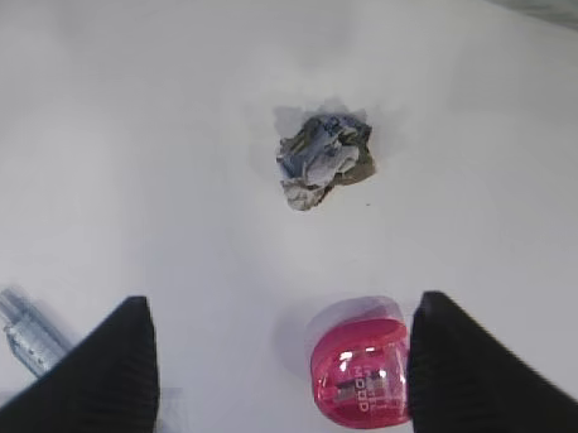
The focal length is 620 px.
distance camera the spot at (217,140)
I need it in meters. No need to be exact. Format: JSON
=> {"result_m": 0.23}
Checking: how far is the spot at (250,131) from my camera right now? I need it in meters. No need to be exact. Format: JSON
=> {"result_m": 0.23}
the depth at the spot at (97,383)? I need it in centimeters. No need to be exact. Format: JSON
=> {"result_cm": 9}
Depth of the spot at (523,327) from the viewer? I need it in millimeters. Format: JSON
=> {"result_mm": 249}
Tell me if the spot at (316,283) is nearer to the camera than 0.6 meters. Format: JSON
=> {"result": true}
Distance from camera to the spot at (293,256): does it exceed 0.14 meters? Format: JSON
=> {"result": true}
